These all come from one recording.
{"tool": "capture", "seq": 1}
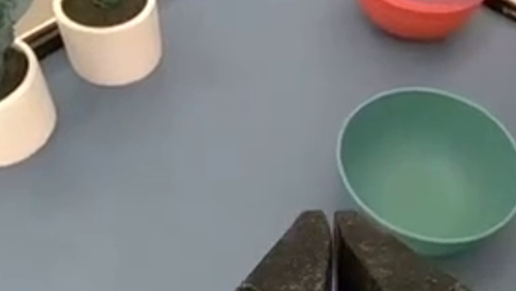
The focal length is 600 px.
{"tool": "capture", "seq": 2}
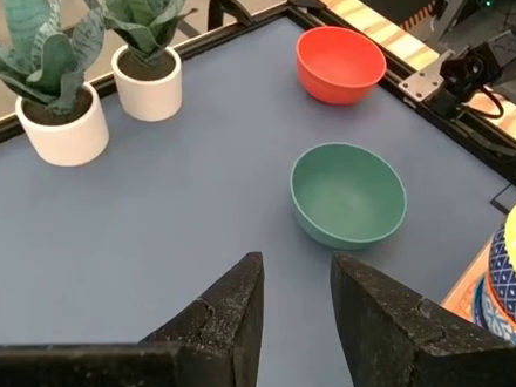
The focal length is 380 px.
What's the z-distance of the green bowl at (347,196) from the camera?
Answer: About 54 cm.
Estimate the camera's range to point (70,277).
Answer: 44 cm from the camera.
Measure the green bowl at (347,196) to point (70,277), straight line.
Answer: Straight line: 37 cm.
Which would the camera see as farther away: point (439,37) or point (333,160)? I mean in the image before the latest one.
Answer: The farther one is point (439,37).
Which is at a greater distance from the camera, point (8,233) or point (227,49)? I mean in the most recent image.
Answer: Farther: point (227,49)
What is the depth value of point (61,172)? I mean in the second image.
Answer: Around 51 cm.
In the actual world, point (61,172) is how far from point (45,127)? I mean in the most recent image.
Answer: Approximately 7 cm.
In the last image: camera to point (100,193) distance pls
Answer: I'd say 50 cm.
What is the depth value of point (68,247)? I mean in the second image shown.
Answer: Looks like 45 cm.
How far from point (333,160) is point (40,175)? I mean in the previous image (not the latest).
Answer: They're about 26 cm apart.
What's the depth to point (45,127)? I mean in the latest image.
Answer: It's about 46 cm away.
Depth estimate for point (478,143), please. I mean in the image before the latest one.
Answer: 52 cm from the camera.
